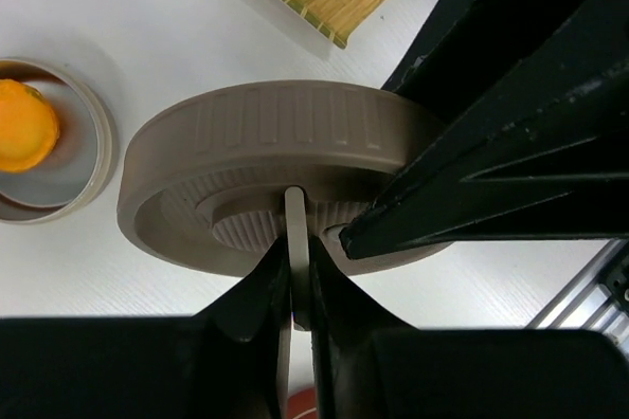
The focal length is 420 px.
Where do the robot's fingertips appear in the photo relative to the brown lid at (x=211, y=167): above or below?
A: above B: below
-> B
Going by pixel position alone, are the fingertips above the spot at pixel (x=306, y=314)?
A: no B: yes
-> B
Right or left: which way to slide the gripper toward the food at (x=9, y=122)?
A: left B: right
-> A
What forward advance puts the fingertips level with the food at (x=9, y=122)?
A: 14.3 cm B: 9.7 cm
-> A
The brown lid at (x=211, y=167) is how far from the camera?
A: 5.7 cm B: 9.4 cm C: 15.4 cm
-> B
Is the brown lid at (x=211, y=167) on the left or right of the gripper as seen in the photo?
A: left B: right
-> A
